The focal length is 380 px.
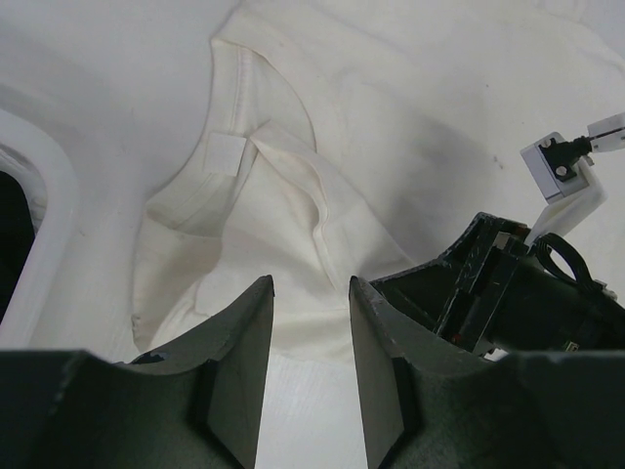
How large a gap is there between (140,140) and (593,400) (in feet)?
0.98

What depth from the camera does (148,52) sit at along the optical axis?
0.27 m

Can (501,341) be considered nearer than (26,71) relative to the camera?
Yes

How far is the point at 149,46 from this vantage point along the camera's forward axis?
27.2 centimetres

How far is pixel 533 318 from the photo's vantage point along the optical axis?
0.698ft

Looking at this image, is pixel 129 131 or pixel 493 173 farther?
pixel 493 173

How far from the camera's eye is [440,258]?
0.821 feet

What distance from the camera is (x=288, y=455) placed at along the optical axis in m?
0.33

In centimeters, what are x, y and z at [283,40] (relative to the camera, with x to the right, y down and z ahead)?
(-2.4, -15.3, 29.2)

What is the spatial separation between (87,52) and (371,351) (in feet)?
0.95

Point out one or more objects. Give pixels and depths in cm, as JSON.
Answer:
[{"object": "hem", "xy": [294, 323], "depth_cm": 31.2}]

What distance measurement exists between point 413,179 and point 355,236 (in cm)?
7.3

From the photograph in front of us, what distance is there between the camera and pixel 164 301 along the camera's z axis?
28.8 centimetres

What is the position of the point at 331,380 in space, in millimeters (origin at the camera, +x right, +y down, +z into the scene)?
(15, 121, 331)

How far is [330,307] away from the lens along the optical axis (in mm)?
315

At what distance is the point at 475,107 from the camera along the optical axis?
34.2cm

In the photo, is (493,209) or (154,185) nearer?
(154,185)

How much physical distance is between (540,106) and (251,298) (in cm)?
36.6
